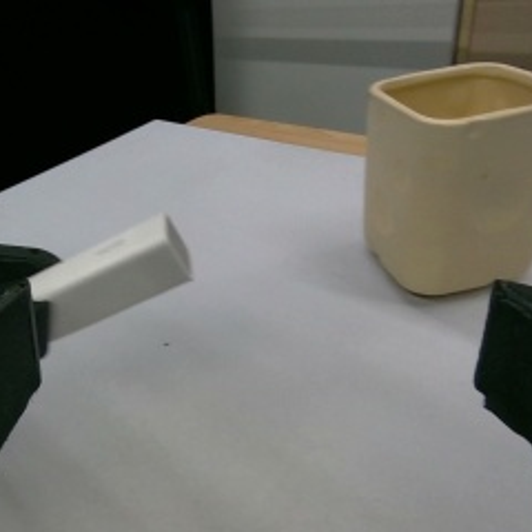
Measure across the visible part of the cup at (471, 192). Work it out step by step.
Physical span ~ 13.2 cm
Endpoints: (468, 289), (477, 63)
Span in pixels = sqrt((477 - 468)**2 + (289 - 63)**2) = 226 px
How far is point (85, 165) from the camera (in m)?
0.545
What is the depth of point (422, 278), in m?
0.269
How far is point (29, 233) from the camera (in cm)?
42.5
